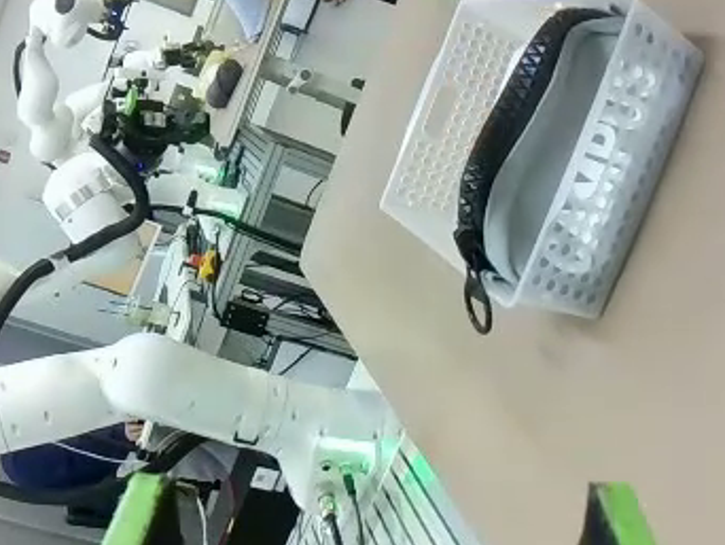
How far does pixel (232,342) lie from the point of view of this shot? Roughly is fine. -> 2.5 m.
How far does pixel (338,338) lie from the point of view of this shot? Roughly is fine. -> 2.5 m.
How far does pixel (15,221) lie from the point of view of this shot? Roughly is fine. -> 5.4 m.
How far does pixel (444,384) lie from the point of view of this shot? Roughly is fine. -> 0.7 m.
